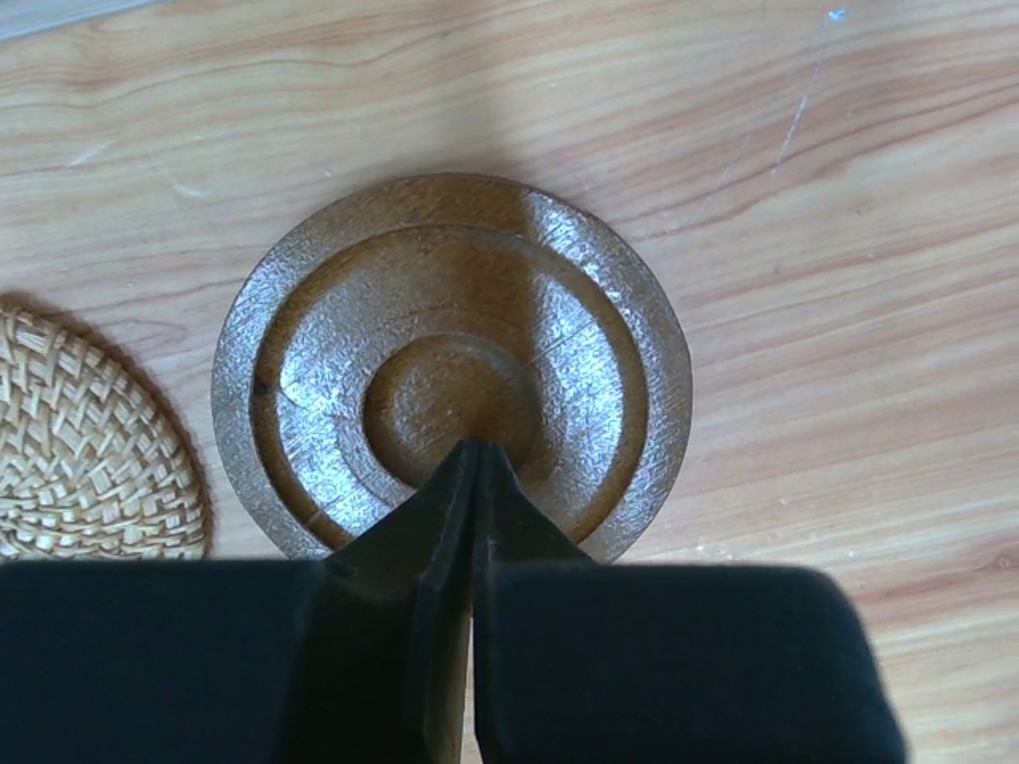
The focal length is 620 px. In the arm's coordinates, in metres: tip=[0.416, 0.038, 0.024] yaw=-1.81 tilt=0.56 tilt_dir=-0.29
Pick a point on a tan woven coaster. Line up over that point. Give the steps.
Tan woven coaster: pixel (97, 470)
Where the gripper would land: (478, 452)
Gap right in the image ≈ -0.091 m
Gap up in the image ≈ -0.003 m
Image right, in the arm's axes = (cos(yaw), sin(yaw)) = (cos(-1.81), sin(-1.81)) = (-0.237, -0.972)
Image up, in the arm's axes = (-sin(yaw), cos(yaw)) = (0.972, -0.237)
Move = gap right · image right + gap up · image up = -0.091 · (-0.237, -0.972) + (-0.003) · (0.972, -0.237) = (0.019, 0.089) m
Goal = tip + move = (0.416, 0.038) + (0.019, 0.089) = (0.435, 0.127) m
Distance to move = √(0.019² + 0.089²) = 0.091 m
Lined up to begin with (within 0.02 m)? 0.091 ≥ 0.02, so no
